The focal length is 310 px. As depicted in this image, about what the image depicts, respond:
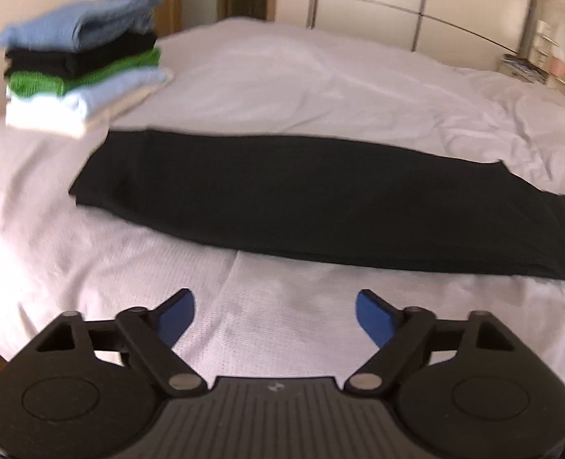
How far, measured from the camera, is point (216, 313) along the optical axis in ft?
0.736

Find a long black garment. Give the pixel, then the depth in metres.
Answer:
(325, 203), 0.320 metres

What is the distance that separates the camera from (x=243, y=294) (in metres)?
0.238

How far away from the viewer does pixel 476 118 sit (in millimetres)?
658

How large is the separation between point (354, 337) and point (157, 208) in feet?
0.681

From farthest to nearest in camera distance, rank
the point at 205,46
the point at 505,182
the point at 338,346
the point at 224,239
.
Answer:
1. the point at 205,46
2. the point at 505,182
3. the point at 224,239
4. the point at 338,346

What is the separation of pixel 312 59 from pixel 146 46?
406 millimetres

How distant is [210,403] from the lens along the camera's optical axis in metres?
0.055

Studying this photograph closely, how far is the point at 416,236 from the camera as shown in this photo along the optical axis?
0.300m

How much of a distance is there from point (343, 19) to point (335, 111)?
1.822 meters

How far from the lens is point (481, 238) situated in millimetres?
306

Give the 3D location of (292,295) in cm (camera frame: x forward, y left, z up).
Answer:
(24.3, -0.8, -5.3)

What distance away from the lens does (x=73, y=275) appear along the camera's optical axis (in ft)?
0.730

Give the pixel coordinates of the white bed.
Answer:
[283, 79]

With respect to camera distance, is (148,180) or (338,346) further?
(148,180)

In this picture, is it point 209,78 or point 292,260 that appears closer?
point 292,260

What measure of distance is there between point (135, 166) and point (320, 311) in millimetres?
244

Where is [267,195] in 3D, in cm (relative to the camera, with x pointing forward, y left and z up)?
(31.6, 1.6, 3.6)

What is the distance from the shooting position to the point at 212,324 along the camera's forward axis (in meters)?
0.218
